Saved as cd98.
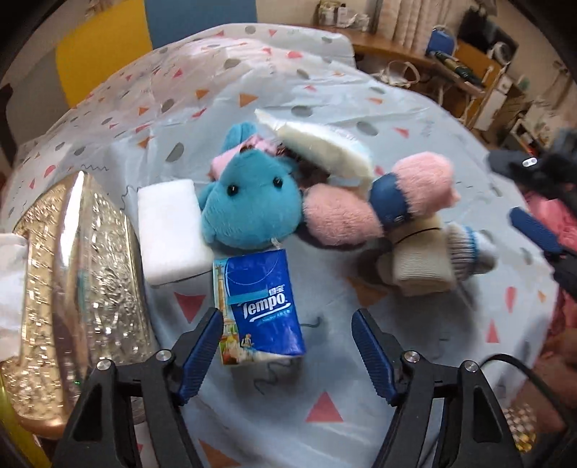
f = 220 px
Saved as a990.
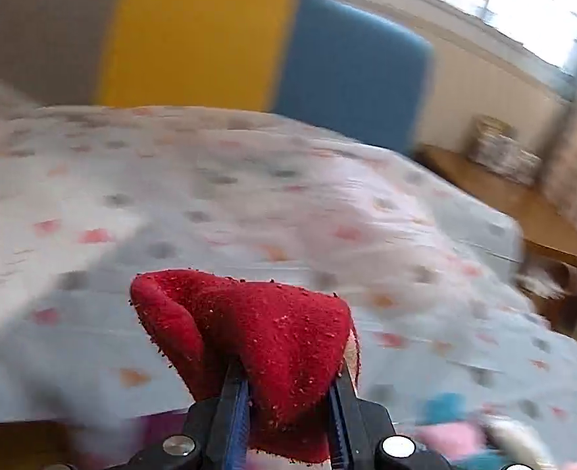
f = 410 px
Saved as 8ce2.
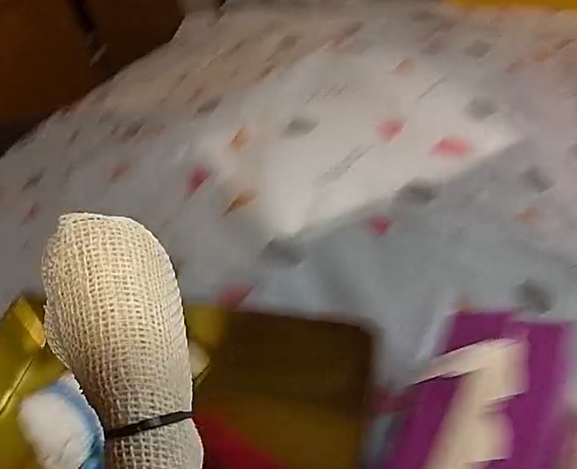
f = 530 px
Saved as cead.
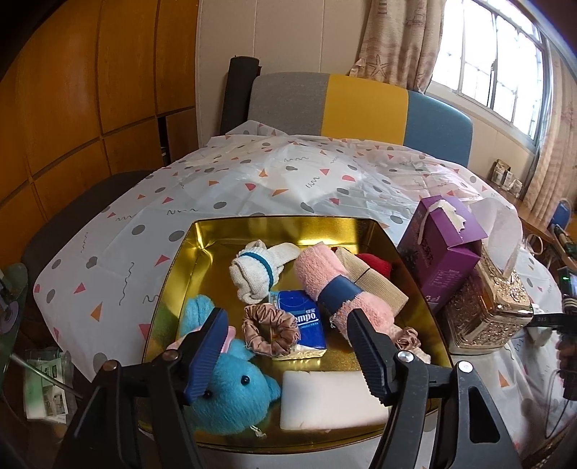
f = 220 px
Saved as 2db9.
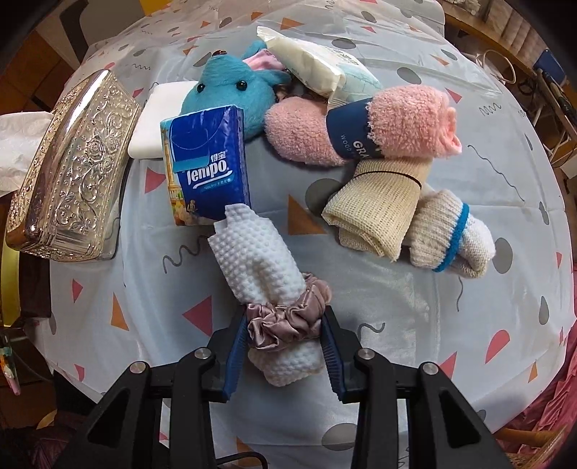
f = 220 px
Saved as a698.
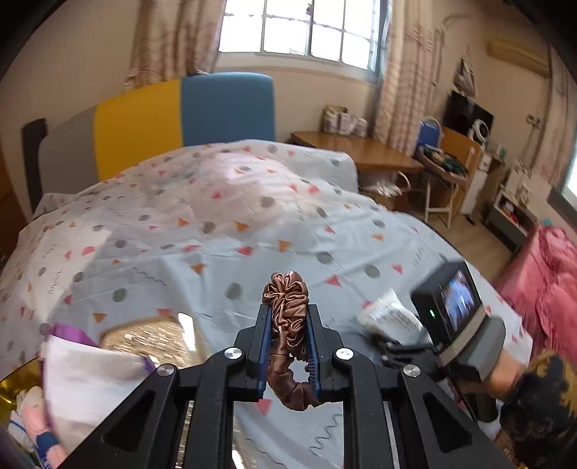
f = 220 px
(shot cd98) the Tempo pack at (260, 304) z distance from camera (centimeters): 13.2
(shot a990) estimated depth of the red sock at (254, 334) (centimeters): 10.4
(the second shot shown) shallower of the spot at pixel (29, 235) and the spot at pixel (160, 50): spot at pixel (29, 235)
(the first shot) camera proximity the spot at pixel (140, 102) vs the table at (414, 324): table at (414, 324)
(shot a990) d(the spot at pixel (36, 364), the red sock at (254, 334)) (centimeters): 31.5
